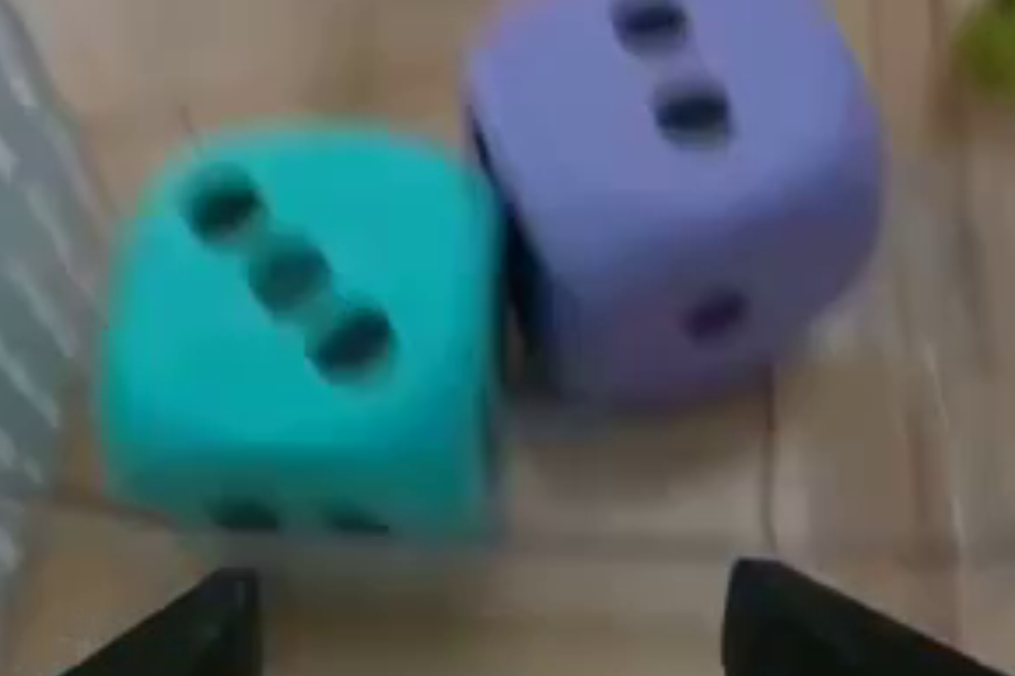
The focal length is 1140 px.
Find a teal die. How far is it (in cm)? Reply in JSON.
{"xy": [299, 352], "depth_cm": 22.6}
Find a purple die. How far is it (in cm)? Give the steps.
Position in the image: (673, 106)
Edge pixels: (510, 209), (881, 122)
Size in pixels = sqrt((881 - 510)^2 + (209 - 122)^2) = 381 px
Real size: about 8.0 cm
Distance from the camera = focal length * real size / size in pixels = 1140 * 8.0 / 381 = 23.9 cm
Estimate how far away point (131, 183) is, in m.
0.357
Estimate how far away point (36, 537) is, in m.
0.294
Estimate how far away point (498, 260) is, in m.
0.245
